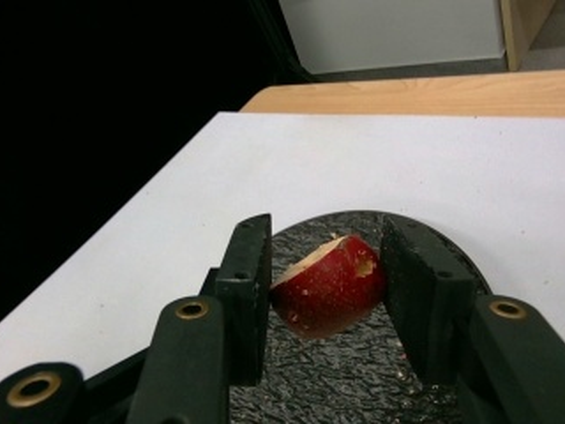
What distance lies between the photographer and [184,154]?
57.0cm

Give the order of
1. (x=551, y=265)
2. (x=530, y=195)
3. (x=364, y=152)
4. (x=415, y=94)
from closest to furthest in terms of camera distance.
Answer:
(x=551, y=265) → (x=530, y=195) → (x=364, y=152) → (x=415, y=94)

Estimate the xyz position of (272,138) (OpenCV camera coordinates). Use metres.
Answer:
(-0.012, -0.091, 0.475)

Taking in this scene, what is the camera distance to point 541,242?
0.227 metres

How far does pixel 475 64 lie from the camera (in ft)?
4.087

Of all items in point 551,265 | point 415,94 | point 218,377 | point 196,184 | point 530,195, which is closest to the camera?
point 218,377

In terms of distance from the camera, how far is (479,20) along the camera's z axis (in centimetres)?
115.3

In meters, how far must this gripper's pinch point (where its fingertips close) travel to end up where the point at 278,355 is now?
0.166

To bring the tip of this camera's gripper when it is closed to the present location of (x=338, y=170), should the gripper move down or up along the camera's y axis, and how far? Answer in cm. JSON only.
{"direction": "up", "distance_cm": 4.7}

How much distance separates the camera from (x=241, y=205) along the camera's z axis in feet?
1.344

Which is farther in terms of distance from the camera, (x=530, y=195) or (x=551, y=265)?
(x=530, y=195)

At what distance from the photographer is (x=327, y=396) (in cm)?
21.8

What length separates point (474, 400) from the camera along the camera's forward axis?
61mm

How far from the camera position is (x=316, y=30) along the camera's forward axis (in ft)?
4.820

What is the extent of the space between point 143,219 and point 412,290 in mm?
457

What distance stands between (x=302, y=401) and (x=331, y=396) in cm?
1.8

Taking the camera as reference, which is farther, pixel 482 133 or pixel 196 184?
pixel 196 184

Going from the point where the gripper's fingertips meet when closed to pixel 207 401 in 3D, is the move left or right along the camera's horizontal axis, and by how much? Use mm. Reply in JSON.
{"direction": "left", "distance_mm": 21}

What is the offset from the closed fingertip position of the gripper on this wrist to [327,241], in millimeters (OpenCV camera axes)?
(22, 16, 178)

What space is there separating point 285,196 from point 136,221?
0.730 feet

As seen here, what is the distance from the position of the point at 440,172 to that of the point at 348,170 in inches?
3.42

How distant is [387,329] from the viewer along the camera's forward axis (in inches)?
8.92

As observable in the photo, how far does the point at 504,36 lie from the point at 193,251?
1.210m

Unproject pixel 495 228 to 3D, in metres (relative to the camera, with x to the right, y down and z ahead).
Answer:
(0.141, 0.011, 0.249)

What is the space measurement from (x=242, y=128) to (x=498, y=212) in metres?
0.368

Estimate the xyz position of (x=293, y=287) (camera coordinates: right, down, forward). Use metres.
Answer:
(0.003, 0.017, 0.089)

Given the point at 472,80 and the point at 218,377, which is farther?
the point at 472,80
